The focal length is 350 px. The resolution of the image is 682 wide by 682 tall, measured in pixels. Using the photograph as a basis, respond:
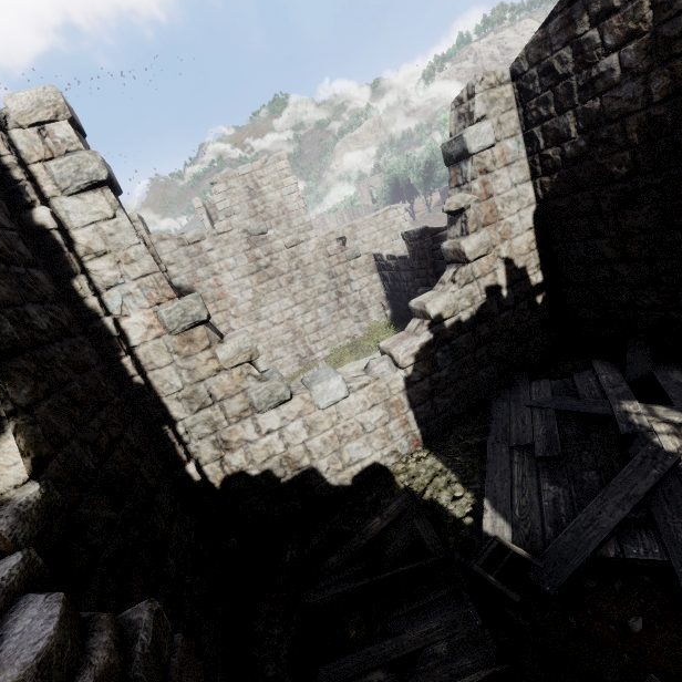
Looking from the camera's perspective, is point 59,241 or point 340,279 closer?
point 59,241

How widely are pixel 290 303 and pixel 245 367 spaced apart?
958 cm

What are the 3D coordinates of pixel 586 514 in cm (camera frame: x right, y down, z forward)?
(314, 223, 456)

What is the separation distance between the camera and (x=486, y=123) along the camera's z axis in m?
7.01

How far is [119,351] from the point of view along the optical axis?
533 centimetres

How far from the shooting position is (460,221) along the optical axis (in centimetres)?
754

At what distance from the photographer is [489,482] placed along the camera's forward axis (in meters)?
5.75

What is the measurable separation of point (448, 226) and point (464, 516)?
5805 millimetres

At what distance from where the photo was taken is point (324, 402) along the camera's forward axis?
6.72 m

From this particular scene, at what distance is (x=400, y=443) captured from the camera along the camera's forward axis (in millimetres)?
7478

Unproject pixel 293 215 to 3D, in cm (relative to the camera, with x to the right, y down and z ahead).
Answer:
(-262, -691, 1957)

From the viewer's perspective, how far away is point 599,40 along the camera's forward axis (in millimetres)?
5627

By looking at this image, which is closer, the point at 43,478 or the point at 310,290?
the point at 43,478

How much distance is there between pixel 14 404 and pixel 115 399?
2.06 meters

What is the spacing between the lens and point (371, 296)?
16.8 meters

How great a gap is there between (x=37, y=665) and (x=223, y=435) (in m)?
4.91

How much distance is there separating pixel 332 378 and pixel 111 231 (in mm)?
4304

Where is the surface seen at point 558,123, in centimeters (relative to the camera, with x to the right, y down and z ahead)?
(402, -403, 668)

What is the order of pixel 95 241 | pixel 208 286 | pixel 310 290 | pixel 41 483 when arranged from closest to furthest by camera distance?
pixel 41 483
pixel 95 241
pixel 208 286
pixel 310 290

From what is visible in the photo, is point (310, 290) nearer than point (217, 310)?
No

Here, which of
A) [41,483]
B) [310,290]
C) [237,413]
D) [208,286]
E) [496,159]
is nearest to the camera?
[41,483]

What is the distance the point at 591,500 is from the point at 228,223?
14.2 metres

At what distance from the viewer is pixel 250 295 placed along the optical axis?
15.0m
